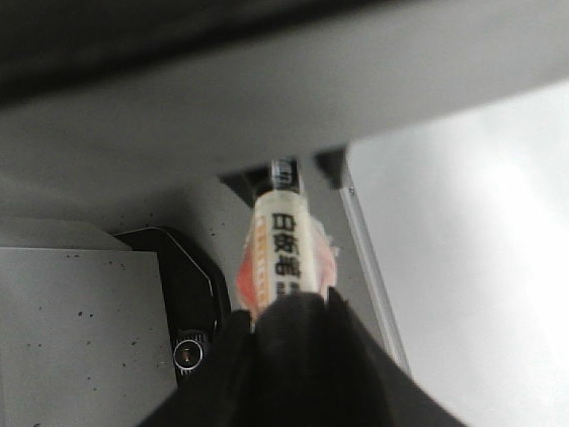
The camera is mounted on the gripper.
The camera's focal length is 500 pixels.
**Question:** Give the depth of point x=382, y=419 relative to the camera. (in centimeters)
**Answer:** It's 7.1 centimeters away.

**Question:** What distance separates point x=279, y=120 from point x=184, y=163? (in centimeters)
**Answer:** 3.4 centimeters

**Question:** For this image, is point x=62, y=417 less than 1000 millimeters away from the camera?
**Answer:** Yes

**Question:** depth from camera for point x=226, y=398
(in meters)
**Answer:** 0.079 meters.

